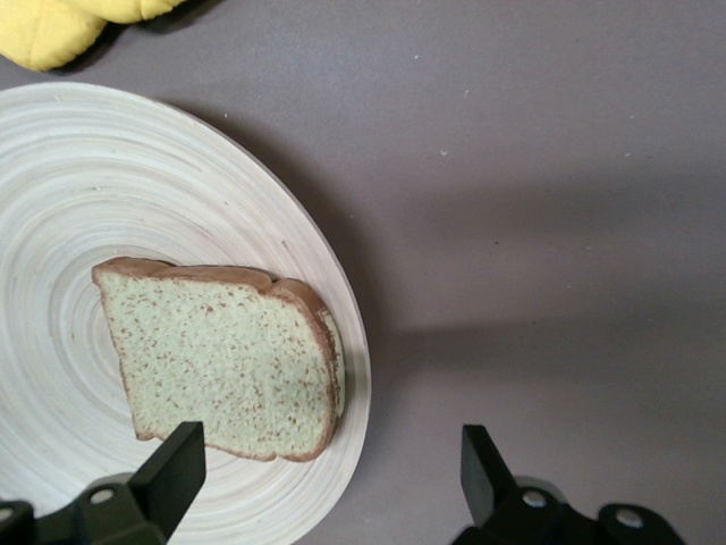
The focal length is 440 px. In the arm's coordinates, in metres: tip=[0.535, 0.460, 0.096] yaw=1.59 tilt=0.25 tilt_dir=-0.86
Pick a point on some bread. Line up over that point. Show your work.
Bread: pixel (230, 349)
Going straight down, the gripper lands at: (365, 362)
Gap right in the image: about -0.070 m
Gap up in the image: about 0.004 m
Image right, in the arm's axes = (cos(yaw), sin(yaw)) = (cos(1.59), sin(1.59)) = (-0.019, 1.000)
Image up, in the arm's axes = (-sin(yaw), cos(yaw)) = (-1.000, -0.019)
Move = gap right * image right + gap up * image up = -0.070 * (-0.019, 1.000) + 0.004 * (-1.000, -0.019) = (-0.003, -0.070) m
Goal = tip + move = (0.535, 0.460) + (-0.003, -0.070) = (0.532, 0.390) m
Distance to move = sqrt((-0.003)^2 + (-0.070)^2) = 0.070 m
Lined up before the move (within 0.02 m)? 0.070 >= 0.02, so no
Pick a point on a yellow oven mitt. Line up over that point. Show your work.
Yellow oven mitt: pixel (43, 33)
Going straight down, the gripper lands at: (365, 362)
Gap right in the image: about -0.167 m
Gap up in the image: about 0.161 m
Image right, in the arm's axes = (cos(yaw), sin(yaw)) = (cos(1.59), sin(1.59)) = (-0.019, 1.000)
Image up, in the arm's axes = (-sin(yaw), cos(yaw)) = (-1.000, -0.019)
Move = gap right * image right + gap up * image up = -0.167 * (-0.019, 1.000) + 0.161 * (-1.000, -0.019) = (-0.158, -0.170) m
Goal = tip + move = (0.535, 0.460) + (-0.158, -0.170) = (0.377, 0.290) m
Distance to move = sqrt((-0.158)^2 + (-0.170)^2) = 0.232 m
Lined up before the move (within 0.02 m)? 0.232 >= 0.02, so no
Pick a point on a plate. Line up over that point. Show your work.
Plate: pixel (111, 173)
Going straight down, the gripper lands at: (365, 362)
Gap right in the image: about -0.135 m
Gap up in the image: about 0.093 m
Image right, in the arm's axes = (cos(yaw), sin(yaw)) = (cos(1.59), sin(1.59)) = (-0.019, 1.000)
Image up, in the arm's axes = (-sin(yaw), cos(yaw)) = (-1.000, -0.019)
Move = gap right * image right + gap up * image up = -0.135 * (-0.019, 1.000) + 0.093 * (-1.000, -0.019) = (-0.090, -0.137) m
Goal = tip + move = (0.535, 0.460) + (-0.090, -0.137) = (0.445, 0.323) m
Distance to move = sqrt((-0.090)^2 + (-0.137)^2) = 0.164 m
Lined up before the move (within 0.02 m)? 0.164 >= 0.02, so no
